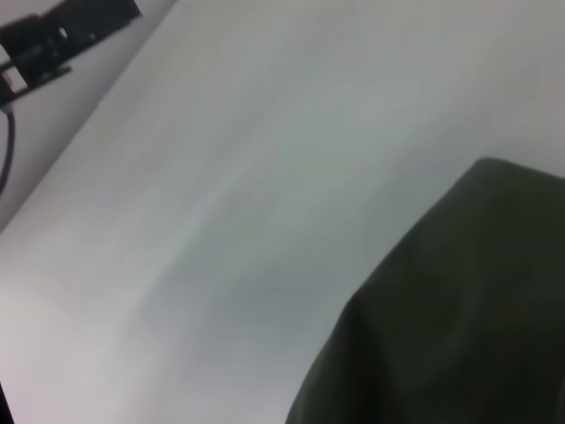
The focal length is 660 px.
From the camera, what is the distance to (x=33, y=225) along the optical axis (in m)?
0.71

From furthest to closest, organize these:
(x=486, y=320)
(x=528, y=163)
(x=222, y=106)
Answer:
(x=222, y=106), (x=528, y=163), (x=486, y=320)

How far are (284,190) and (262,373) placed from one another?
0.449ft

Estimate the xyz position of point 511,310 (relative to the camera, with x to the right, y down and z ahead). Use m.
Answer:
(0.096, 0.041, 0.277)

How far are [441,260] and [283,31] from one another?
0.34 m

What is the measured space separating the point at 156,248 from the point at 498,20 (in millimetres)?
305

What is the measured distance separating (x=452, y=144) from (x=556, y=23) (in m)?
0.09

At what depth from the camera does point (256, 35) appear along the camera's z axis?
0.61 m

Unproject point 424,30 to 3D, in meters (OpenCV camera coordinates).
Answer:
(0.100, -0.128, 0.473)

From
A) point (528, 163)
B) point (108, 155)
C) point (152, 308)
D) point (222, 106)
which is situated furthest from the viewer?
point (108, 155)

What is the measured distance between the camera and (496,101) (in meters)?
0.40

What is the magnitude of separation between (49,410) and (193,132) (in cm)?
26.1

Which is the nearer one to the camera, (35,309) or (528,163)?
(528,163)

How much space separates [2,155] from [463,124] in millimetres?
549

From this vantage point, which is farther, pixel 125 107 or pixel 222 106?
pixel 125 107

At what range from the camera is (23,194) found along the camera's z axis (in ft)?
2.53

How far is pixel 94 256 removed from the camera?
59.8 cm

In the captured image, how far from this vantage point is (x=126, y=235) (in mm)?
580

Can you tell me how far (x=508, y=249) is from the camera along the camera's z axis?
29.2 centimetres

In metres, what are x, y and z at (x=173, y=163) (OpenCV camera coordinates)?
(-0.097, -0.043, 0.591)

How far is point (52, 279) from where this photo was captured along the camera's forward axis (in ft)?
2.06

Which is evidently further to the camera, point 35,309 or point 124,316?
point 35,309

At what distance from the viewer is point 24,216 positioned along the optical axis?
0.74 m
